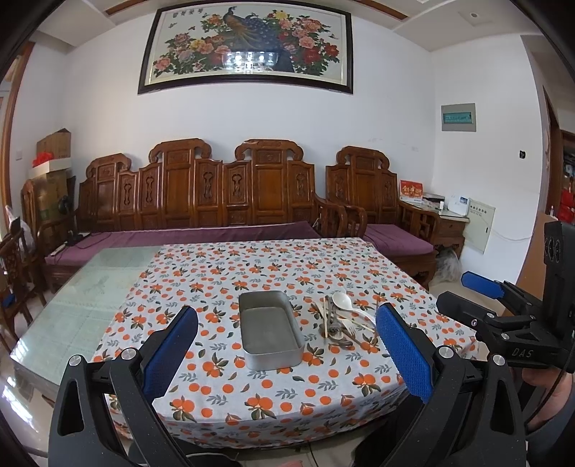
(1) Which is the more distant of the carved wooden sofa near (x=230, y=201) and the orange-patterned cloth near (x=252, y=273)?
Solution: the carved wooden sofa
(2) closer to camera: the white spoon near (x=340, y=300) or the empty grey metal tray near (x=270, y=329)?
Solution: the empty grey metal tray
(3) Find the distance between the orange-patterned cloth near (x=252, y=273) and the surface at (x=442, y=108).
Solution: 2.47 m
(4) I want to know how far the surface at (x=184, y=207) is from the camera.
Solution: 1.54 m
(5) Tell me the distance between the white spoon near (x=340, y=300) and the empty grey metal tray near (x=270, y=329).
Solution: 0.22 m
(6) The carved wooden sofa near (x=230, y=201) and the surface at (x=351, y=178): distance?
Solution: 1.00 m
